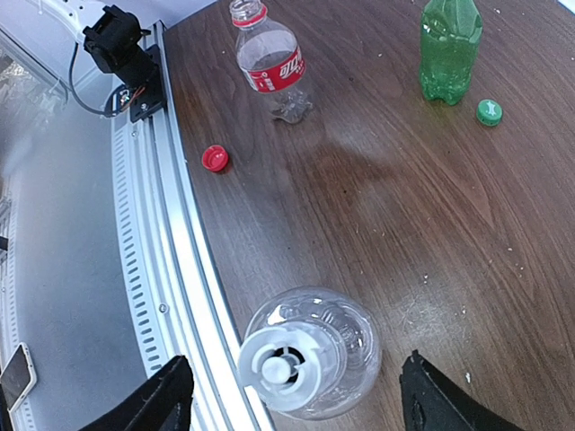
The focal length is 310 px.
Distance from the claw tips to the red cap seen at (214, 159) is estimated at 30.4 cm.
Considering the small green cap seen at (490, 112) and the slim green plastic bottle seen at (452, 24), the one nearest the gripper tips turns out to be the slim green plastic bottle.
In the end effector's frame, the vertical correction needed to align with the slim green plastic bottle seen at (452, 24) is 15.5 cm up.
